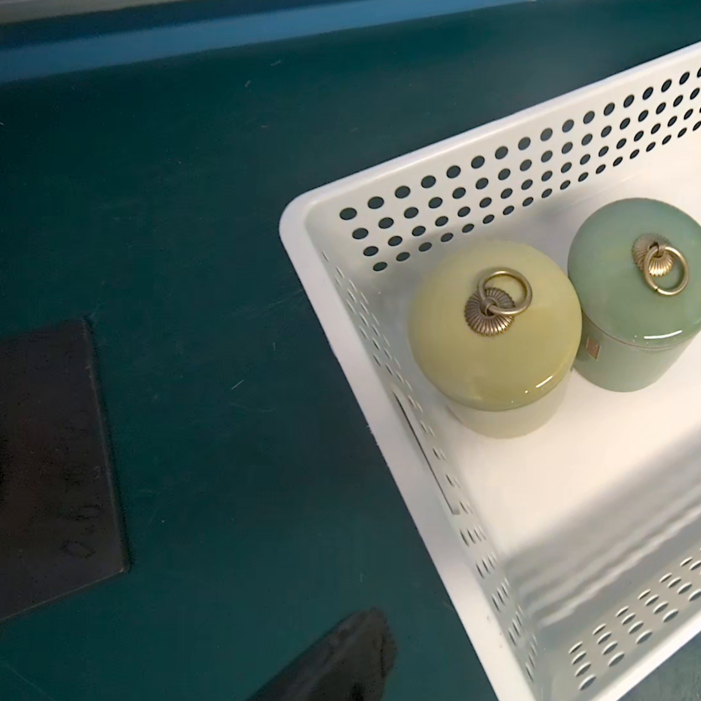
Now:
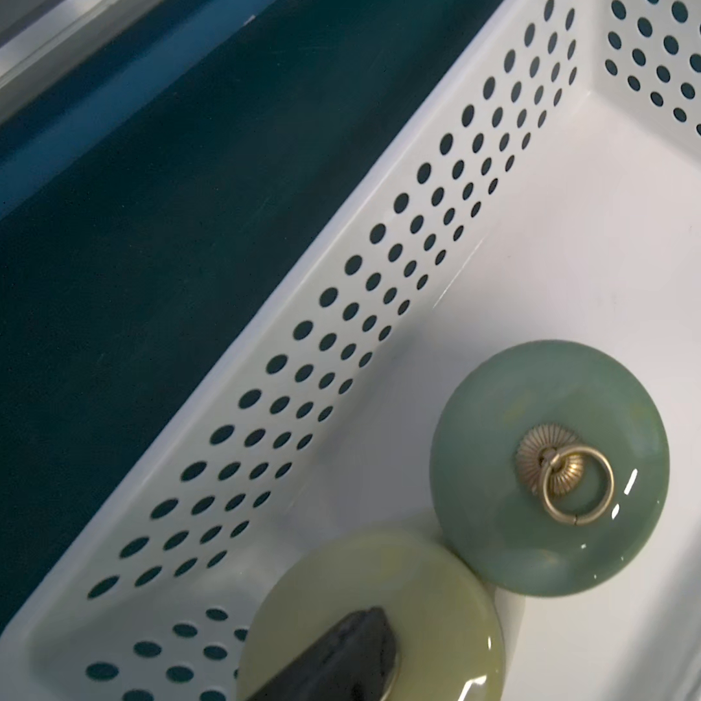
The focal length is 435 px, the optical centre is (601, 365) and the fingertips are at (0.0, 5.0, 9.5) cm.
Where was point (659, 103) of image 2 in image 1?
out of view
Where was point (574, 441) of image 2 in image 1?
[671, 246]
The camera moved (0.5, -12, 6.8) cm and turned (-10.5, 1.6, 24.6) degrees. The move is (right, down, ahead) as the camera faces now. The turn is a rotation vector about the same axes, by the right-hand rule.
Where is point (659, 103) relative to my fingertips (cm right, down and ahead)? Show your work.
In image 1: out of view, so can't triangulate
Depth ≈ 24.0 cm
Right of the camera ≈ 3.2 cm
Down from the camera ≈ -13.6 cm
From the fingertips = (right, down, depth) − fingertips = (3.2, -13.6, 24.0) − (0.0, 5.0, 9.5) = (3.2, -18.6, 14.5) cm
Would closing now pinch that exact spot? no
